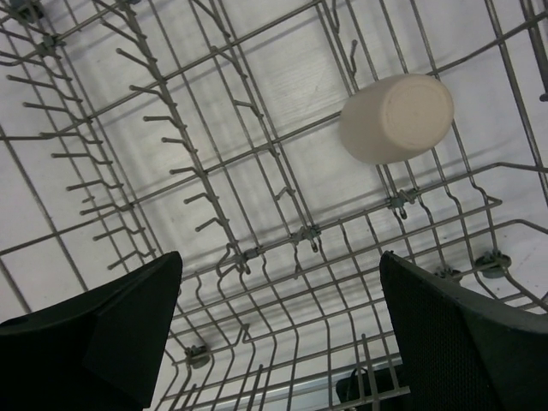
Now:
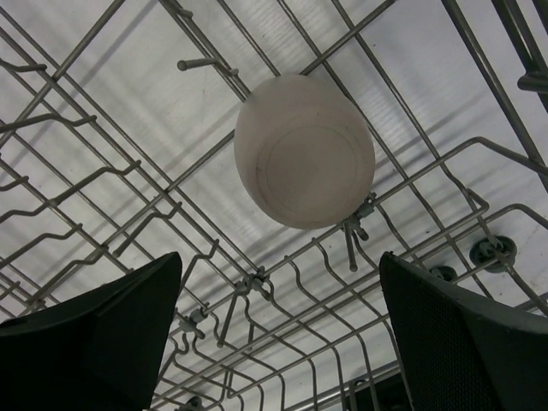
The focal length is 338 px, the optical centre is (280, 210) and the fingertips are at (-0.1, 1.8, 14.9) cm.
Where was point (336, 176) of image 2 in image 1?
[433, 118]
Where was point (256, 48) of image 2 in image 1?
[371, 66]
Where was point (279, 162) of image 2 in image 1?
[403, 101]
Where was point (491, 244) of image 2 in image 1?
[494, 251]
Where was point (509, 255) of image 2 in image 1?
[506, 262]
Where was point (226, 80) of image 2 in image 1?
[345, 77]
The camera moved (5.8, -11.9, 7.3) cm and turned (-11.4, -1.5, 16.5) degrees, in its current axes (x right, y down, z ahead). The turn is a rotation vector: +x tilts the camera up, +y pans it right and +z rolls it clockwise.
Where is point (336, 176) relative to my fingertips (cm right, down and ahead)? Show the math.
Match in image 1: (433, 118)
Lens distortion: small
With the camera's turn undone = (433, 118) rotated by (11.4, 1.5, -16.5) degrees = (412, -7)
Disparity in y = -7 - 176 = -183 px
Pixels from centre = -7 - 210 = -217 px
Depth = (focal length * move down - pixels from centre * move ahead) / disparity = (338 * (-11.9) - (-217) * 7.3) / (-183) = (-4022.2 - (-1584.1)) / (-183) = -2438.1 / (-183) = 13.3 cm
Right of the camera = (x - centre x) * depth / focal length = (336 - 280) * 13.3 / 338 = 2.2 cm
Down from the camera = (y - centre y) * depth / focal length = (176 - 210) * 13.3 / 338 = -1.3 cm
Offset = (right, down, depth) - fingertips = (2.2, -1.3, 13.3) - (-0.1, 1.8, 14.9) = (2.3, -3.1, -1.6) cm
Between the fingers? no
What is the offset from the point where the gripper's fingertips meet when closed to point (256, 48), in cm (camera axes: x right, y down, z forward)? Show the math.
Match in image 1: (371, 66)
Lens distortion: small
With the camera's turn undone = (371, 66) rotated by (11.4, 1.5, -16.5) degrees = (331, -48)
Disparity in y = -48 - 48 = -96 px
Pixels from centre = -48 - 210 = -258 px
Depth = (focal length * move down - pixels from centre * move ahead) / disparity = (338 * (-11.9) - (-258) * 7.3) / (-96) = (-4022.2 - (-1883.4)) / (-96) = -2138.8 / (-96) = 22.3 cm
Right of the camera = (x - centre x) * depth / focal length = (256 - 280) * 22.3 / 338 = -1.6 cm
Down from the camera = (y - centre y) * depth / focal length = (48 - 210) * 22.3 / 338 = -10.7 cm
Offset = (right, down, depth) - fingertips = (-1.6, -10.7, 22.3) - (-0.1, 1.8, 14.9) = (-1.5, -12.5, 7.4) cm
Between the fingers? no
